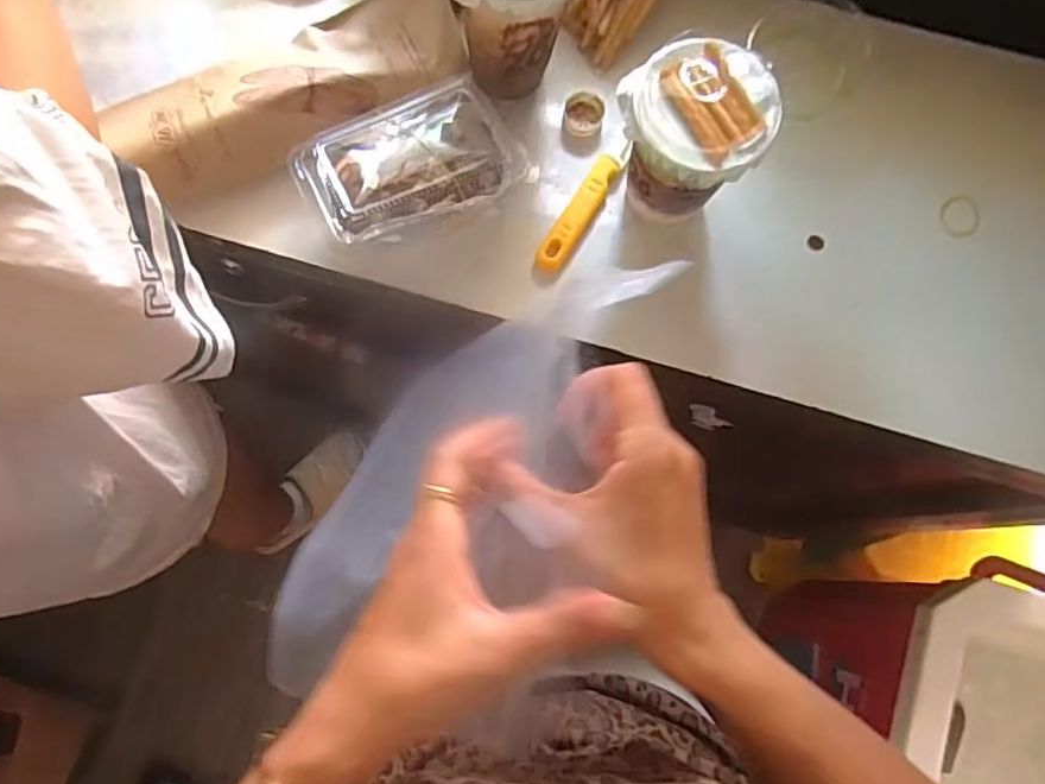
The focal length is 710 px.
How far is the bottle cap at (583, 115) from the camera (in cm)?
54.5
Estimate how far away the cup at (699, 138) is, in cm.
48.2
